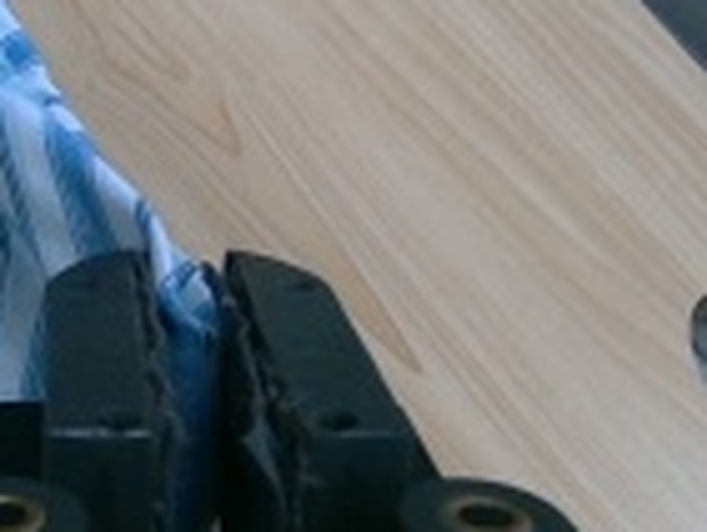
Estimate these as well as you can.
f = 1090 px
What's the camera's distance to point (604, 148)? Approximately 36.3 cm.
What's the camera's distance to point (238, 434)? Approximately 8.7 cm.
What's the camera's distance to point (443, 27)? Approximately 35.3 cm.
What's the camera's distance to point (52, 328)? Approximately 8.3 cm.
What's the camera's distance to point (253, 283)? Approximately 9.5 cm.
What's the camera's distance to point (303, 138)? Approximately 30.1 cm.
